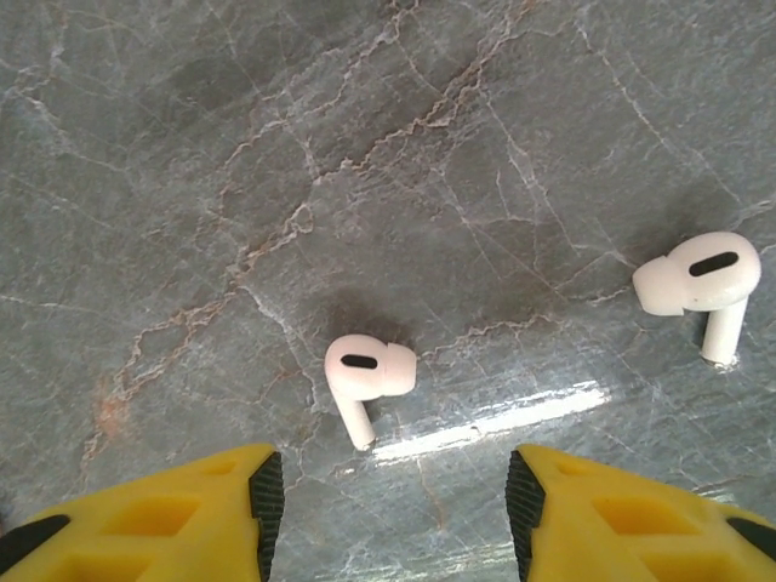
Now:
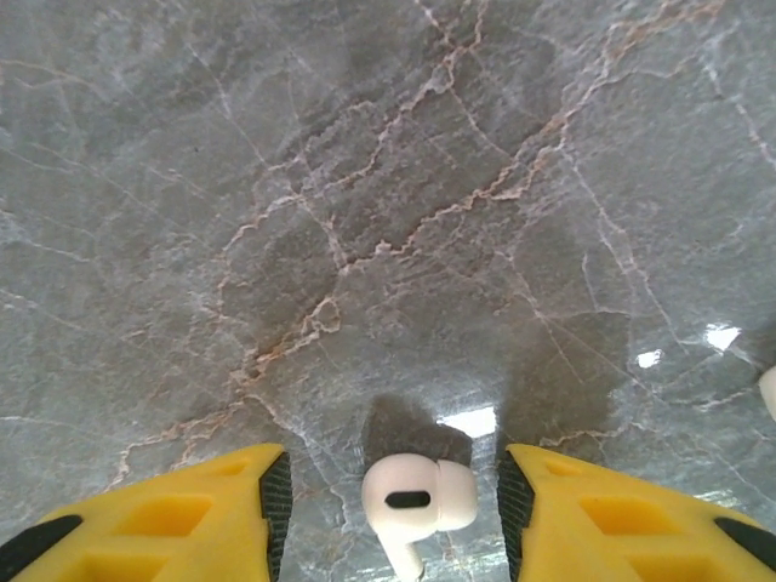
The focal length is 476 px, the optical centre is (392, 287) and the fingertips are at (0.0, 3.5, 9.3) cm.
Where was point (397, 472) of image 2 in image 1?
[352, 343]
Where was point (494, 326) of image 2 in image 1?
[430, 230]
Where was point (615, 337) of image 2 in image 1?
[523, 241]
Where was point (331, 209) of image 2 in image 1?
[308, 131]
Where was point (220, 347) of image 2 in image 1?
[219, 244]
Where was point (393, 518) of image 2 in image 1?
[346, 375]
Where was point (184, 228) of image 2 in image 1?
[197, 145]
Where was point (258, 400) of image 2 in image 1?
[247, 291]
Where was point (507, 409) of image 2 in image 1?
[442, 301]
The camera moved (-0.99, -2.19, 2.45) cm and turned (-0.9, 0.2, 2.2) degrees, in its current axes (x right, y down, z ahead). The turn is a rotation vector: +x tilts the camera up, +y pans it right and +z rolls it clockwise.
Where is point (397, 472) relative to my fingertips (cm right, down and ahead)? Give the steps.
Match in image 1: (352, 343)
Lens distortion: small
With the camera's turn undone = (352, 343) rotated by (0.9, -0.2, -2.2) degrees = (352, 337)
Shift in y = 337 - 472 = -135 px
Pixels from centre = 337 - 287 = 50 px
Depth = (focal length · move down - pixels from centre · move ahead) / shift = (476 · (-2.19) - 50 · 2.45) / (-135) = (-1042.44 - 122.5) / (-135) = -1164.94 / (-135) = 8.6 cm
Right of the camera = (x - centre x) · depth / focal length = (397 - 392) · 8.6 / 476 = 0.1 cm
Down from the camera = (y - centre y) · depth / focal length = (472 - 287) · 8.6 / 476 = 3.3 cm
Offset = (right, down, depth) - fingertips = (0.1, 3.3, 8.6) - (0.0, 3.5, 9.3) = (0.1, -0.2, -0.7) cm
Between the fingers? yes
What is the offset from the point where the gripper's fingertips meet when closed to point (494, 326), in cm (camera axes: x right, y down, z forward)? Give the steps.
Match in image 1: (430, 230)
Lens distortion: small
With the camera's turn undone = (430, 230) rotated by (0.9, -0.2, -2.2) degrees = (426, 221)
Shift in y = 221 - 326 = -105 px
Pixels from centre = 221 - 287 = -66 px
Depth = (focal length · move down - pixels from centre · move ahead) / shift = (476 · (-2.19) - (-66) · 2.45) / (-105) = (-1042.44 - (-161.7)) / (-105) = -880.74 / (-105) = 8.4 cm
Right of the camera = (x - centre x) · depth / focal length = (494 - 392) · 8.4 / 476 = 1.8 cm
Down from the camera = (y - centre y) · depth / focal length = (326 - 287) · 8.4 / 476 = 0.7 cm
Offset = (right, down, depth) - fingertips = (1.8, 0.7, 8.4) - (0.0, 3.5, 9.3) = (1.8, -2.8, -0.9) cm
Between the fingers? no
